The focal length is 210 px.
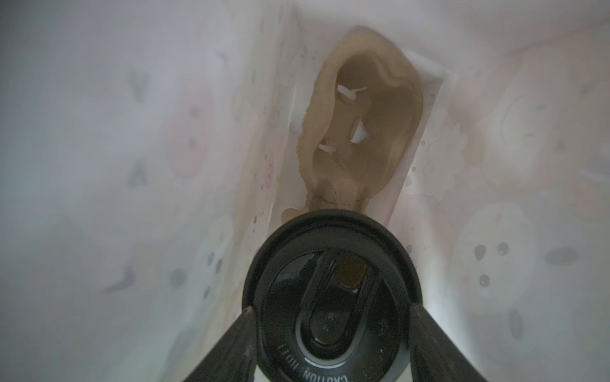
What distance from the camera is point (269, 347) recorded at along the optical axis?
3.54 inches

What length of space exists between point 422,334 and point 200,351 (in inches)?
6.26

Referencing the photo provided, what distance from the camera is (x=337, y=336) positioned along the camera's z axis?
94 millimetres

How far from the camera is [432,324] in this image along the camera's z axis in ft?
0.249

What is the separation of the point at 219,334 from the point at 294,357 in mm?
126

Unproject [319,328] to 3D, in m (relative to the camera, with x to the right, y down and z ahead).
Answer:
(-0.002, 0.053, 0.094)

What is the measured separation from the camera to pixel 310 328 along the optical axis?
9.4 cm

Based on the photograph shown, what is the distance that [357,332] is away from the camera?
9.2 cm

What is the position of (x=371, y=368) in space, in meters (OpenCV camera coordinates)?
(0.019, 0.065, 0.088)

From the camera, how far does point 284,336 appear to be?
9.1cm

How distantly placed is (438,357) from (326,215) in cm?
5.9

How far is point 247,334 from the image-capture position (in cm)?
8.3

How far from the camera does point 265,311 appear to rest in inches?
3.59

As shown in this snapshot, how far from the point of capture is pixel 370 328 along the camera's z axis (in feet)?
0.297

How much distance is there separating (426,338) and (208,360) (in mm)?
72

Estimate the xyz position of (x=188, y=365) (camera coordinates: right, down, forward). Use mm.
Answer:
(-92, 105, 145)
